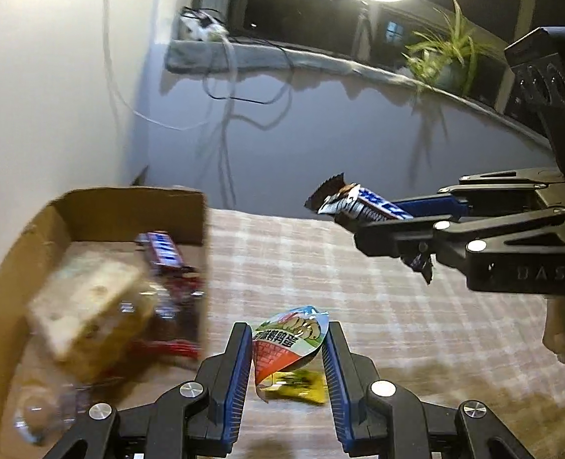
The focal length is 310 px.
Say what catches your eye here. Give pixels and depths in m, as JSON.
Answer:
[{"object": "wrapped sandwich", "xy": [89, 305], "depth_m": 0.157}, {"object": "checked tablecloth", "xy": [442, 335], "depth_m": 0.265}, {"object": "bar", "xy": [357, 205], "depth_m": 0.161}, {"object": "cardboard box", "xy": [93, 205], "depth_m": 0.273}, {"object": "yellow snack packet", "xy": [298, 382], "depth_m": 0.201}, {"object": "potted plant", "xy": [442, 51], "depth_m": 0.607}]

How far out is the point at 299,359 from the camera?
0.320 ft

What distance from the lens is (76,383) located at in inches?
5.12

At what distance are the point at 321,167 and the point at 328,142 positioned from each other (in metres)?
0.07

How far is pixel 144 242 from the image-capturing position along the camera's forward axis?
0.27 metres

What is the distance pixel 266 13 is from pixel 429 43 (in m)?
0.84

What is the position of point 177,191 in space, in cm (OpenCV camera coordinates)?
(-10.1, -3.7, 28.3)

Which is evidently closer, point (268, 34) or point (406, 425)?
point (406, 425)

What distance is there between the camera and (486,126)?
702mm

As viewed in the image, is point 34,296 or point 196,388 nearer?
point 196,388

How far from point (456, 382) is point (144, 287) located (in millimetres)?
266

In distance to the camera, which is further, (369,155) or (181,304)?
(369,155)

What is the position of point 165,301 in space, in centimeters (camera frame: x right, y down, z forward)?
(-8.2, 4.9, 20.0)

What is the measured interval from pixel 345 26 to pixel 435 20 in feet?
1.53

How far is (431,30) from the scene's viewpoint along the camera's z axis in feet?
3.74

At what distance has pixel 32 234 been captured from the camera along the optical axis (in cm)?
21.1

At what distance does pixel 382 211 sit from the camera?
161 millimetres

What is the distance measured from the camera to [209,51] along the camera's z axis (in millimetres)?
592
